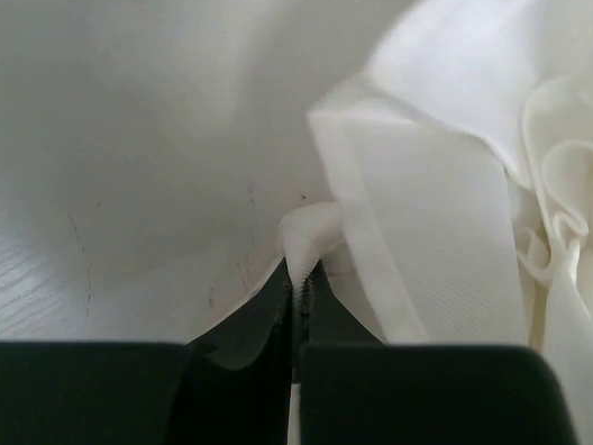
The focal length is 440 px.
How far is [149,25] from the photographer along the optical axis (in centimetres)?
11.4

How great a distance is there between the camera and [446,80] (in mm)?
166

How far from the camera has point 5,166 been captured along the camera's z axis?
111mm

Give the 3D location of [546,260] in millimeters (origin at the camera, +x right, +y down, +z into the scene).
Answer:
(116, 17, 198)

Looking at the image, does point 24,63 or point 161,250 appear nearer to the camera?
point 24,63

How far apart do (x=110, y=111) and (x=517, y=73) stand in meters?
0.160

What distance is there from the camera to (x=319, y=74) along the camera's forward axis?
14.5 centimetres

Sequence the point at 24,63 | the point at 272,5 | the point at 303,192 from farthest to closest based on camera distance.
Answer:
the point at 303,192
the point at 272,5
the point at 24,63

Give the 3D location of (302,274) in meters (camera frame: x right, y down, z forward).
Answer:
(0.002, 0.014, 0.123)

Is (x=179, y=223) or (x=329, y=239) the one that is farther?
(x=329, y=239)

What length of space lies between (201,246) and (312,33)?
0.078 metres

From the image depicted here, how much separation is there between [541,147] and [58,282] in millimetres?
194

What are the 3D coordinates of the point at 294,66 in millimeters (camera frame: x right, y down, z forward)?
(0, -50, 140)

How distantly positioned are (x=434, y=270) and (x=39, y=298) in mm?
142

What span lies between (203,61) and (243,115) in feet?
0.066

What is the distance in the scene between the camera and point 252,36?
12.9 cm

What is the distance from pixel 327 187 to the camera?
0.164 meters

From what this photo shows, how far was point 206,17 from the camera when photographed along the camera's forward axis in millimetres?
120

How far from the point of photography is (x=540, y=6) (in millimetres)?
174

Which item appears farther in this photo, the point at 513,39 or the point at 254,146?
the point at 513,39

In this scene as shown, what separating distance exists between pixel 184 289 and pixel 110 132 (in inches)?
2.29

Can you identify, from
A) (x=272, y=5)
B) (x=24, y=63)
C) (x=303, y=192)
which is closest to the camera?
(x=24, y=63)

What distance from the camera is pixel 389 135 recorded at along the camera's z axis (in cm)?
16.7
